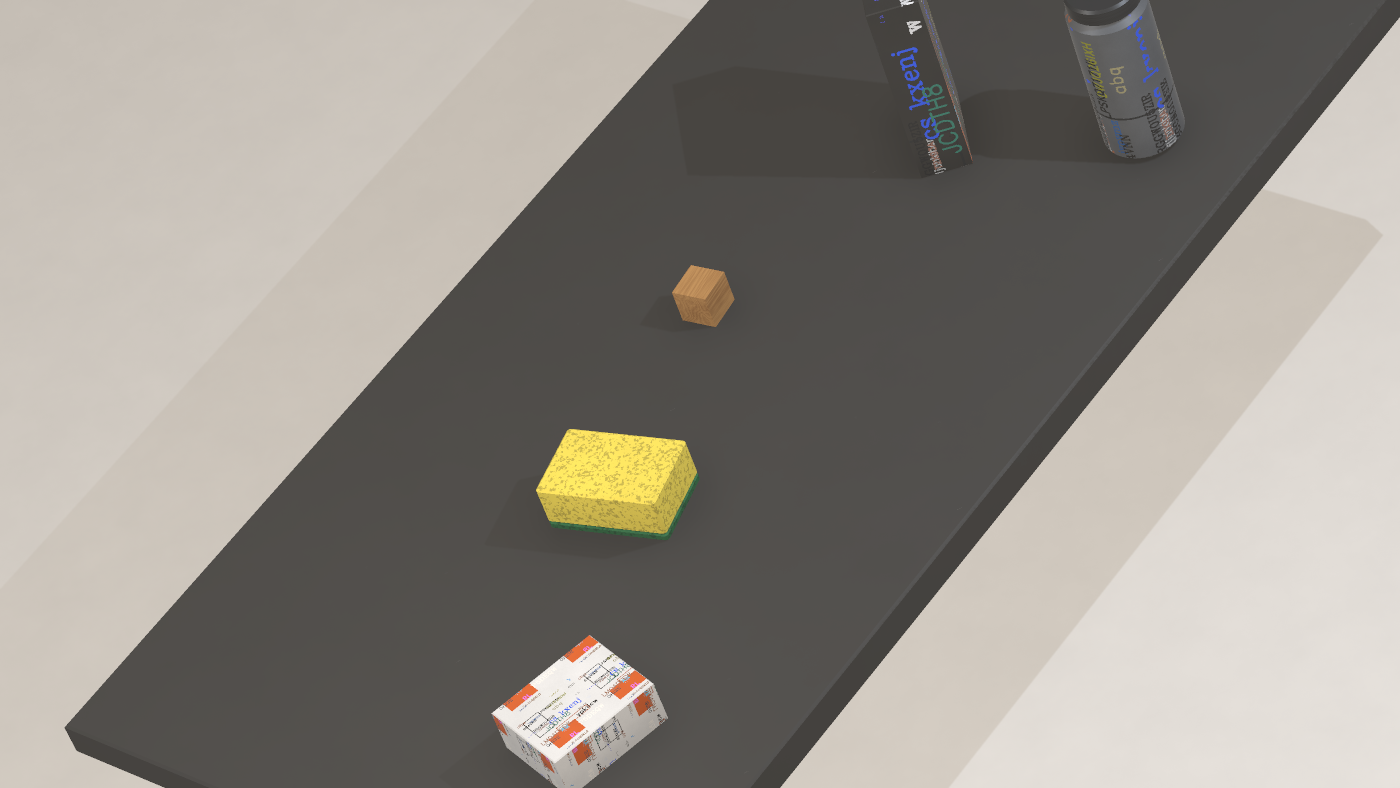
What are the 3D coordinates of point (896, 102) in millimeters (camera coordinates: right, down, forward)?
(144, -214, 4440)

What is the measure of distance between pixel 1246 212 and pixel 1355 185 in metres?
0.10

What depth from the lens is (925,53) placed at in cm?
441.1

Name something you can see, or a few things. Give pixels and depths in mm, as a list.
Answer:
- sponge (618,484): 4295 mm

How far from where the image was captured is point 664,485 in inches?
168.70

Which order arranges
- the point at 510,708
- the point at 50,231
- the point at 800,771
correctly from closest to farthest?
1. the point at 510,708
2. the point at 800,771
3. the point at 50,231

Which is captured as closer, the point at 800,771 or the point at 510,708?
the point at 510,708

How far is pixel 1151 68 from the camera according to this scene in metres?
4.38

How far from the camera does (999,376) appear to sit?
432.4 cm

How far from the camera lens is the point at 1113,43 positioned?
14.292 feet

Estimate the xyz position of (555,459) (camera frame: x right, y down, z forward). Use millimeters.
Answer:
(-103, 47, 4331)

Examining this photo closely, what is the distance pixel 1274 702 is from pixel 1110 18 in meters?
0.76

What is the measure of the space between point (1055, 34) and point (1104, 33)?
8.52 inches

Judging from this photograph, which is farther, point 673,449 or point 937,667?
point 937,667

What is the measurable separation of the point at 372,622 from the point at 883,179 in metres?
0.52

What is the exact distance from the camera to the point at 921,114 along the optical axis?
445.1 centimetres

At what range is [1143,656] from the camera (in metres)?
4.94

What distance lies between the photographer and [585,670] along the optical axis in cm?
417.9
